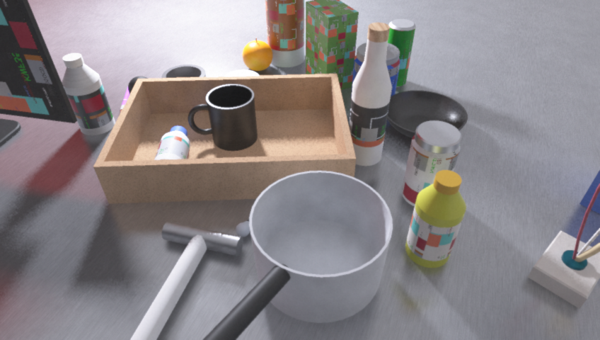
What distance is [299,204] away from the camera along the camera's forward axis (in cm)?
60.2

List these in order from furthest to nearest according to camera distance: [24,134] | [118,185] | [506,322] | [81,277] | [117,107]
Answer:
[117,107]
[24,134]
[118,185]
[81,277]
[506,322]

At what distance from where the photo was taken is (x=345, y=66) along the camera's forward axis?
34.94 inches

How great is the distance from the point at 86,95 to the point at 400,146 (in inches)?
22.15

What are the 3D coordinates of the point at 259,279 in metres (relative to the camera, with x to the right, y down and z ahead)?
(-0.051, 0.138, 0.536)

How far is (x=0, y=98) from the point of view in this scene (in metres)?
0.67

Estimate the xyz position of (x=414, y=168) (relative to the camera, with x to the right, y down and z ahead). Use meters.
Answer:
(0.164, -0.002, 0.610)

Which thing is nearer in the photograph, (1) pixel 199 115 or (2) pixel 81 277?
(2) pixel 81 277

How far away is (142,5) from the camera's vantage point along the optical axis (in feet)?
4.33

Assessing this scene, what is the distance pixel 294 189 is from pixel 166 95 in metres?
0.39

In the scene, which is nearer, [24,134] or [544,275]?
[544,275]

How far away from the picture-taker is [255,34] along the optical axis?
3.765 feet

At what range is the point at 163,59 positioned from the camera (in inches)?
40.77

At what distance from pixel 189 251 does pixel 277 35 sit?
576mm

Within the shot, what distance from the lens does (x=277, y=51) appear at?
98.1 cm

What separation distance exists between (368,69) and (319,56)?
27.8cm

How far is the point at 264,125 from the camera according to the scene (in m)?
0.82

